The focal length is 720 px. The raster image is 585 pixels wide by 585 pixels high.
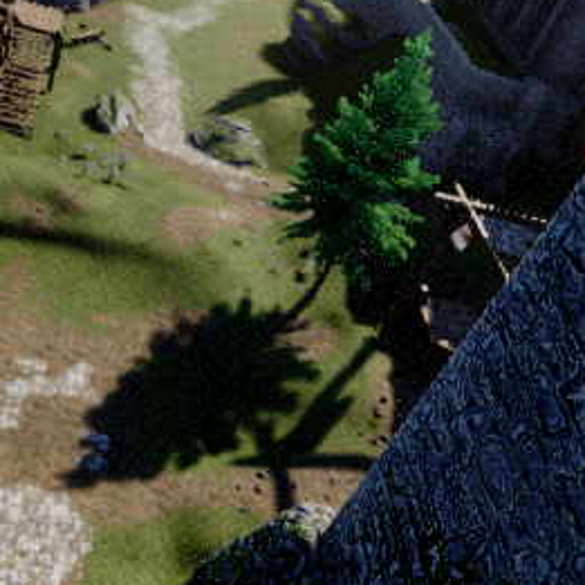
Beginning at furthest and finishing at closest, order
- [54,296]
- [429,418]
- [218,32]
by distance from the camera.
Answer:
[218,32] → [54,296] → [429,418]

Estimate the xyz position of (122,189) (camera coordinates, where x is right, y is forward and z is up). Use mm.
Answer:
(-7797, 32048, 4570)

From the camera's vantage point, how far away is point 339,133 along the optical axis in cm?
2599

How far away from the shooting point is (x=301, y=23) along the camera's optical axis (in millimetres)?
54310

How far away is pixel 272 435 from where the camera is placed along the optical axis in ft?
79.3

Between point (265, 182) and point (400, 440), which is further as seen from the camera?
point (265, 182)

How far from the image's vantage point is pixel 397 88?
2552 centimetres

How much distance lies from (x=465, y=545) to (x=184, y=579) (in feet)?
36.3

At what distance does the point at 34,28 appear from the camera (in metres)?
35.5

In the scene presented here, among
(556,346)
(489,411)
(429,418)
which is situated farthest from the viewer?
(429,418)

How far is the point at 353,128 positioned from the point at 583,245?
16.8 m

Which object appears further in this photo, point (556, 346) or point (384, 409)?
point (384, 409)

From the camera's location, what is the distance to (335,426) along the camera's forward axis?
2499cm

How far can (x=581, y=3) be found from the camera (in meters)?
39.6

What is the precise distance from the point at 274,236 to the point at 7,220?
39.7ft

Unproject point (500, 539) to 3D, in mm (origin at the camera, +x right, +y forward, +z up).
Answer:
(2679, 9531, -3256)

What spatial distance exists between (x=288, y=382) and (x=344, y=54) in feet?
110

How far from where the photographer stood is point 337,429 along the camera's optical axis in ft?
81.8

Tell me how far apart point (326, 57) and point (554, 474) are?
155 feet

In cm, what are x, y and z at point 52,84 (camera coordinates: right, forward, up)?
(-1271, 3730, 1083)

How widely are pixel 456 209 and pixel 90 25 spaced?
31.1m

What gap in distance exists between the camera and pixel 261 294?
29708 mm

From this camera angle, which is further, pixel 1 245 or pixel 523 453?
pixel 1 245
